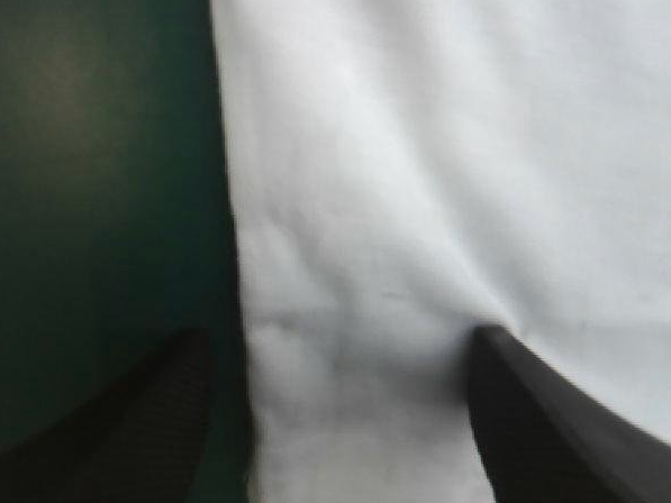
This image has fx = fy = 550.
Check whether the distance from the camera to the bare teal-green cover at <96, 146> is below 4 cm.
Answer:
No.
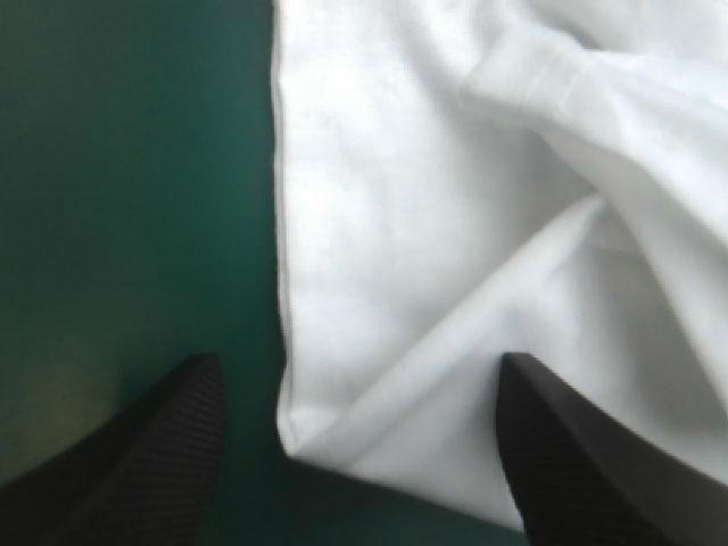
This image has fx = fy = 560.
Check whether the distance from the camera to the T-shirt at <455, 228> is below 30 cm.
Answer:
Yes.
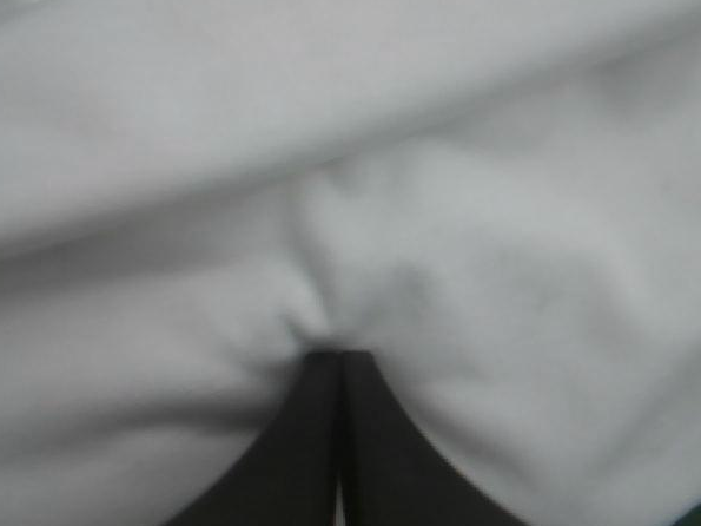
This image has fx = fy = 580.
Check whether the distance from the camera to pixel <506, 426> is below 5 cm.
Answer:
No.
